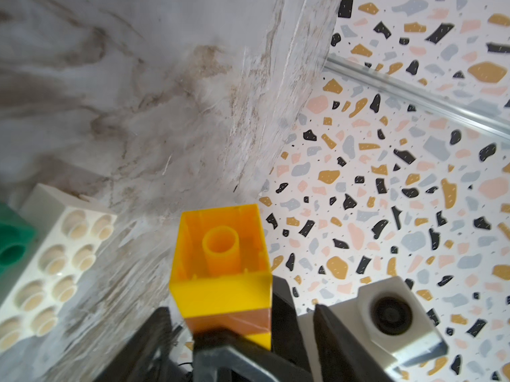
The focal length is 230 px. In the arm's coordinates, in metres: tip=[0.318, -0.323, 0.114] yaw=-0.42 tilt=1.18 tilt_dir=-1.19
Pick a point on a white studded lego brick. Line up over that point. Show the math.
White studded lego brick: at (73, 222)
Going straight down, the gripper lands at: (102, 219)
Offset right in the image ≈ -0.006 m
Offset up in the image ≈ 0.015 m
Image right, in the arm's axes = (cos(yaw), sin(yaw)) = (cos(-0.42), sin(-0.42)) = (0.913, -0.408)
Image up, in the arm's axes = (-sin(yaw), cos(yaw)) = (0.408, 0.913)
Move = offset right * image right + offset up * image up = -0.006 * (0.913, -0.408) + 0.015 * (0.408, 0.913) = (0.001, 0.016) m
Target = tip + move = (0.318, -0.323) + (0.001, 0.016) = (0.319, -0.307) m
Distance to move = sqrt(0.001^2 + 0.016^2) = 0.016 m
Lined up already (within 0.02 m)? 0.016 < 0.02, so yes
